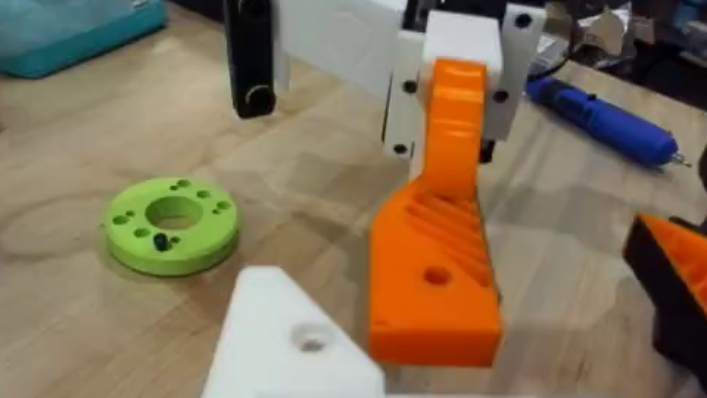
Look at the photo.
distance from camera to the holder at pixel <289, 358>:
14.0 centimeters.
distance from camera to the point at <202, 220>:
38.2 centimeters.
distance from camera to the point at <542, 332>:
38.4 centimeters.
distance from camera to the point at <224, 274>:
37.3 centimeters.
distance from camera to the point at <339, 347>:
14.4 centimeters.
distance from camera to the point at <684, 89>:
150.7 centimeters.
